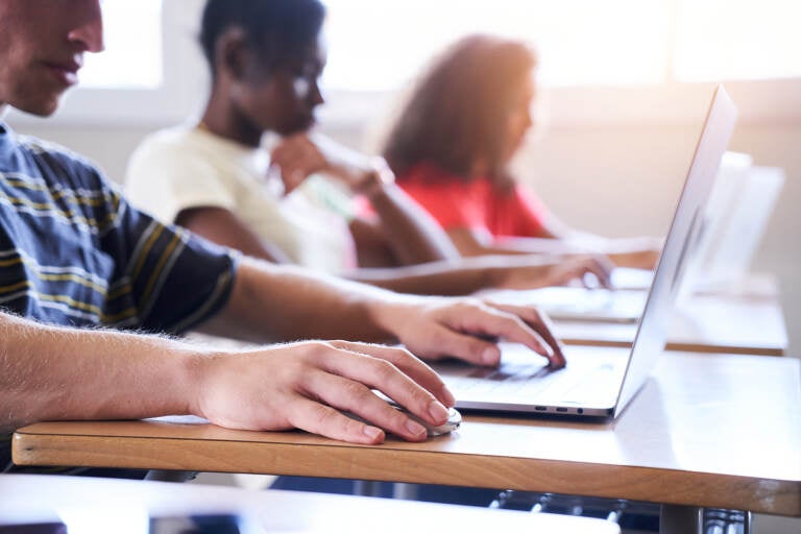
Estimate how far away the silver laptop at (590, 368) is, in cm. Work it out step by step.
Edge pixels: (450, 391), (737, 110)
Physical size: about 33.6 cm
Size in the image = sqrt((737 - 450)^2 + (391 - 110)^2) = 402 px
Focal length: about 980 px
Distance = focal length * physical size / size in the image = 980 * 33.6 / 402 = 81.9 cm
